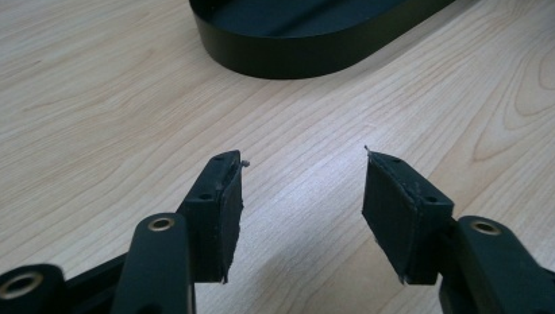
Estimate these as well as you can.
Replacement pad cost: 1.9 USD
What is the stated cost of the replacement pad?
The stated cost of the replacement pad is 1.9 USD.
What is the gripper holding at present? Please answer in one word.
Nothing
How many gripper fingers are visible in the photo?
Two gripper fingers are visible.
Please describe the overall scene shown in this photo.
The photo shows a pale surface with a wood-grain pattern, viewed from just behind a pair of dark gripper fingers. A black container with a rounded end and a low rim is partly visible at the top of the image.
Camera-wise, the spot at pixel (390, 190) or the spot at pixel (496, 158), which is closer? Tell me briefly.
Closer: the spot at pixel (390, 190)
